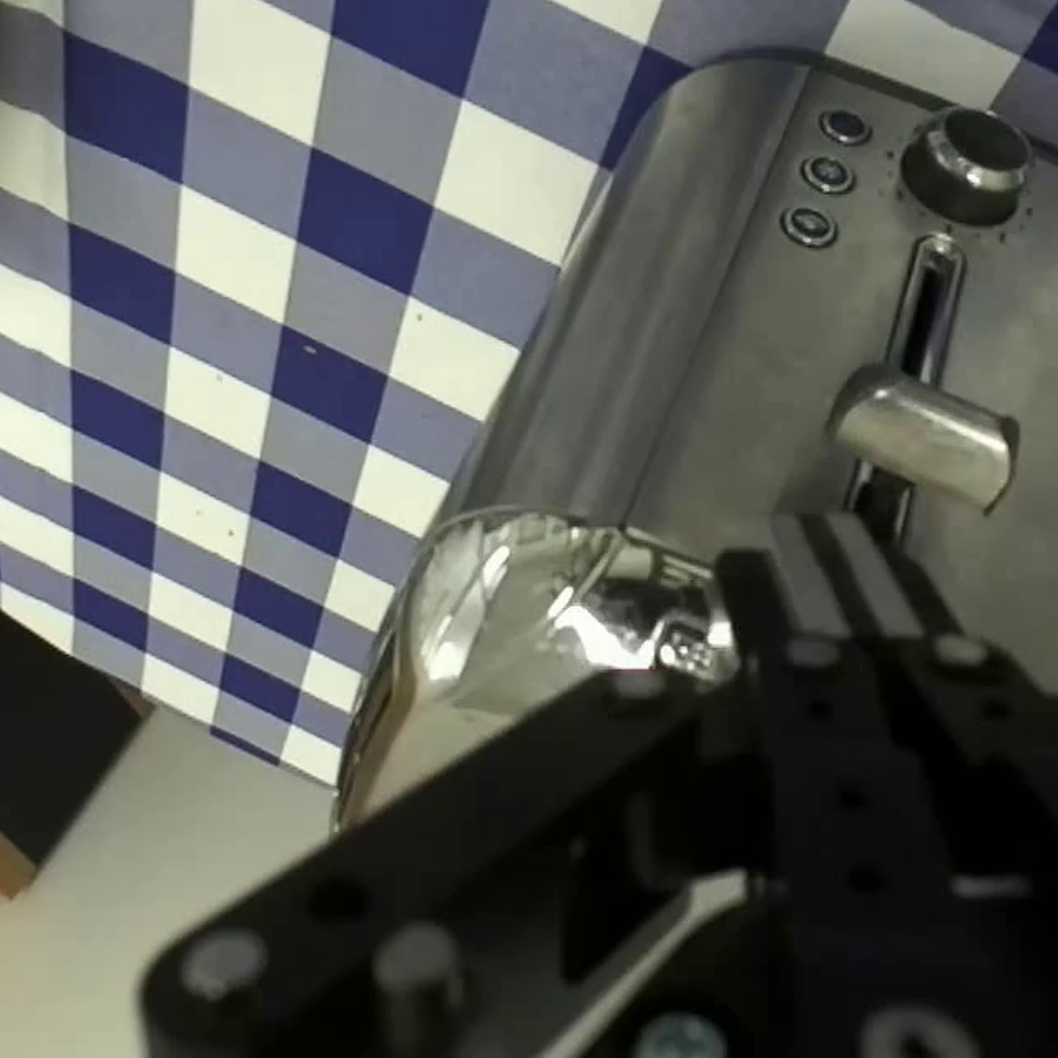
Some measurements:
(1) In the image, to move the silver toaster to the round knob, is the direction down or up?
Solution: Up.
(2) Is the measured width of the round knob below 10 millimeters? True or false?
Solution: False.
